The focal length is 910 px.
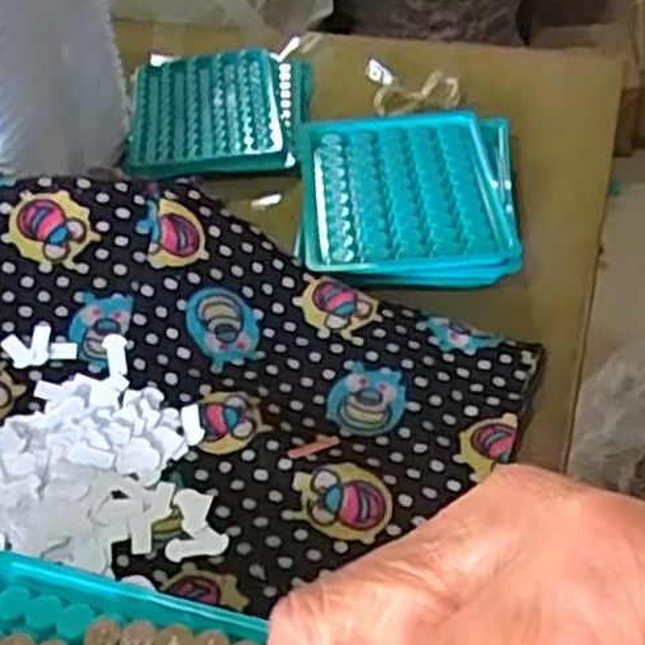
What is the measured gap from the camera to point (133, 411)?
1.201 ft

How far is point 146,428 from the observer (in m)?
0.359

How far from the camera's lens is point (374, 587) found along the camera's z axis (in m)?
0.168

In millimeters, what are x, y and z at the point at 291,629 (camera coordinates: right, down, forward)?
(-6, 57, 168)

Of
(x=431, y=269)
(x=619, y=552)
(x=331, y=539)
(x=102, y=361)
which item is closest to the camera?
(x=619, y=552)

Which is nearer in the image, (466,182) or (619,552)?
(619,552)

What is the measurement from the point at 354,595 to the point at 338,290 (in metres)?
0.243

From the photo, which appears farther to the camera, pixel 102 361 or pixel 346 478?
pixel 102 361

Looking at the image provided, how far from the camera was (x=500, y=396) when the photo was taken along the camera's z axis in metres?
0.366

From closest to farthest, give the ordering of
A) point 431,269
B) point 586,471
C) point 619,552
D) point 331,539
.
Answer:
point 619,552 → point 331,539 → point 431,269 → point 586,471

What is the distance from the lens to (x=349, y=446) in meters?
0.351

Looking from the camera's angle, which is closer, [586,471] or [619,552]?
[619,552]

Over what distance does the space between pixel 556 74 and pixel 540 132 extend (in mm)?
69

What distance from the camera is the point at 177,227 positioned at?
38.7cm

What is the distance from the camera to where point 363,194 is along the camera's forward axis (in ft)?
1.497

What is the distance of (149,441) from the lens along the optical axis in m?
0.355

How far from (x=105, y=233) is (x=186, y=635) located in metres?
0.175

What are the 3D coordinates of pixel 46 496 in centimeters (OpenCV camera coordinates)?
(-10.3, 6.5, 33.7)

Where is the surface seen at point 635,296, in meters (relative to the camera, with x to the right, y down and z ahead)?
(0.509, -0.041, 1.509)

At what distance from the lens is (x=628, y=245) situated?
1626 mm

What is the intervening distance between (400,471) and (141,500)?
0.097m

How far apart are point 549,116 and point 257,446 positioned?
302mm

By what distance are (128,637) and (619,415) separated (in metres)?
0.801
